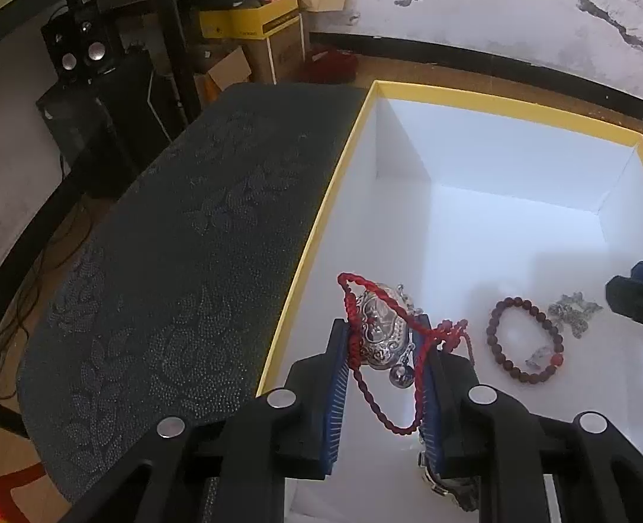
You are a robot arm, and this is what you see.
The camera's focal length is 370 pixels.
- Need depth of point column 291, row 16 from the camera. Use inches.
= 41.9
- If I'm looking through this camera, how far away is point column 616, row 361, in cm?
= 20.5
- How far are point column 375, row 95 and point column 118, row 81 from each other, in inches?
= 31.5
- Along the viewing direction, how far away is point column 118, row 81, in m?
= 0.729
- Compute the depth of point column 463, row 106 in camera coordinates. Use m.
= 0.247
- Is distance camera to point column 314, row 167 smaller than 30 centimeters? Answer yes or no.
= No.
